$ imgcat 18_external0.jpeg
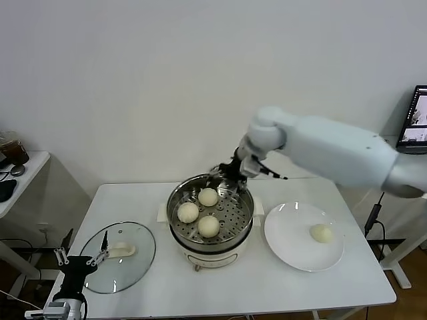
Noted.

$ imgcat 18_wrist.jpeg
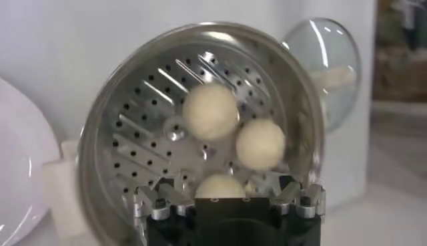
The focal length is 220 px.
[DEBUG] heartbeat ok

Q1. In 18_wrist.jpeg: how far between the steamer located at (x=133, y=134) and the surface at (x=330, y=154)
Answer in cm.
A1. Around 55.6 cm.

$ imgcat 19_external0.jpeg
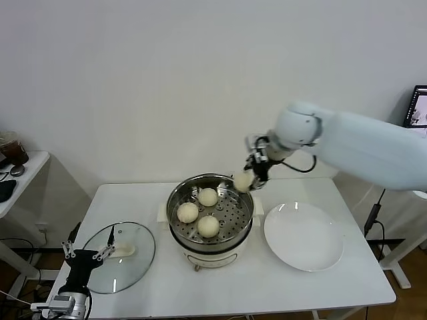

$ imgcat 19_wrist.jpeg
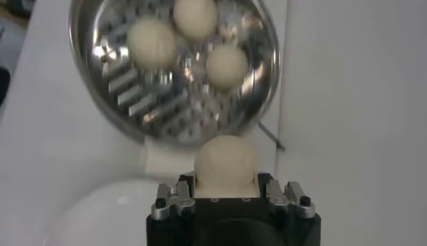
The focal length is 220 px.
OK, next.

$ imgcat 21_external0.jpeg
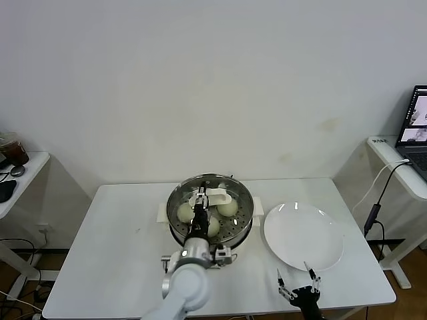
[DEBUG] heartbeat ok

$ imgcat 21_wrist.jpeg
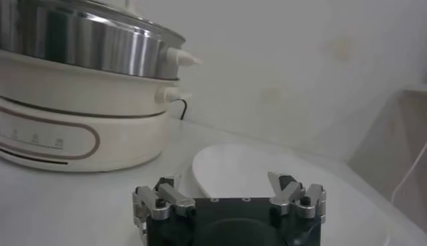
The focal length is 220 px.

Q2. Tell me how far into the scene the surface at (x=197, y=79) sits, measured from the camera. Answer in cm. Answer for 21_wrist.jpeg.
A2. Around 69.1 cm.

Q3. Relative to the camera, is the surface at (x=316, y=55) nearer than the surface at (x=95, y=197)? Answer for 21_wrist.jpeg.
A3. No.

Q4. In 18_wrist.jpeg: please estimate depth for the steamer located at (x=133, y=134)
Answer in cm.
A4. Around 27.6 cm.

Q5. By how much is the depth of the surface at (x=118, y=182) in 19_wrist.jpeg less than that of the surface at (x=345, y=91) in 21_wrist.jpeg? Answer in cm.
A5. 22.3 cm.

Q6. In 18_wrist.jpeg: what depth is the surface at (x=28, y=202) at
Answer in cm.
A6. Around 35.5 cm.

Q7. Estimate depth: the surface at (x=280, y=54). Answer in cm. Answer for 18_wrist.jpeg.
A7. Around 26.3 cm.

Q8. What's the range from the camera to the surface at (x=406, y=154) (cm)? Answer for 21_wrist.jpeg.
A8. Around 66.1 cm.

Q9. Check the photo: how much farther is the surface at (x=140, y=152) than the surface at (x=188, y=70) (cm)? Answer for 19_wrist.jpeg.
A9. Around 9.2 cm.

